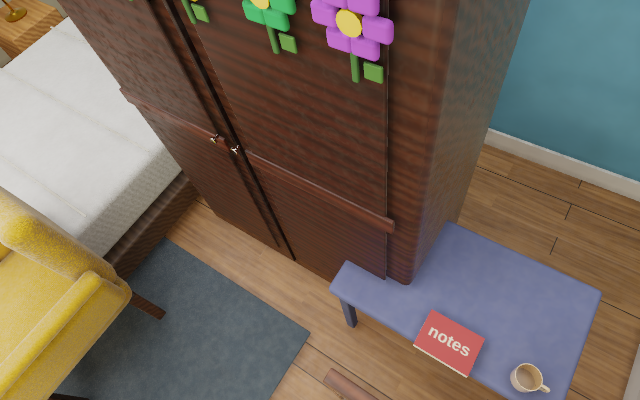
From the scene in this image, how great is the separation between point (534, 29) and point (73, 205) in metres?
2.628

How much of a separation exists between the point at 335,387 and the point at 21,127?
2803 millimetres

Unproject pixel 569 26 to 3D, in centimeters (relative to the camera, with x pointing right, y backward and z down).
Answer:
(118.1, -195.9, -82.1)

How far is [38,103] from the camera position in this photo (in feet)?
9.257

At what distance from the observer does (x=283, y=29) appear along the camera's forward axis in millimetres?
808

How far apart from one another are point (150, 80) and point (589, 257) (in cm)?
245.7

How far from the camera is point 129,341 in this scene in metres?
2.471

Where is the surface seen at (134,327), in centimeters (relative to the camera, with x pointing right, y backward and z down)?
(-112.6, -251.1, 77.4)

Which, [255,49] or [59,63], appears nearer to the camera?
[255,49]

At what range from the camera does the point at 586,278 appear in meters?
2.324

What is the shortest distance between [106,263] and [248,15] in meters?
1.651

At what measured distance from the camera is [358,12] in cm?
66.9

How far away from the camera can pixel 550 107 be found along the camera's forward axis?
236.7 centimetres

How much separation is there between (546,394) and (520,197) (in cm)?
142.3

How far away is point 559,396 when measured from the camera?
4.844ft

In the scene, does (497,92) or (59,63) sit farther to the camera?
(59,63)

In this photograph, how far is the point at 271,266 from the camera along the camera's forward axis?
261.7cm

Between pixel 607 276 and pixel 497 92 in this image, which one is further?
pixel 607 276

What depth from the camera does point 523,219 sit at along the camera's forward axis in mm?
2550

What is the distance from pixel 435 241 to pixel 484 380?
57.8cm

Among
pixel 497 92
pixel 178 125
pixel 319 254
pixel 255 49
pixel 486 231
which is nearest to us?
pixel 255 49

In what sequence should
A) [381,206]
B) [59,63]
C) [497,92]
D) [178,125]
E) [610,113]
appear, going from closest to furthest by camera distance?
[381,206], [497,92], [178,125], [610,113], [59,63]

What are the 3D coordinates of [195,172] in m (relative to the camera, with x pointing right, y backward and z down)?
(-0.643, -2.139, -0.142)
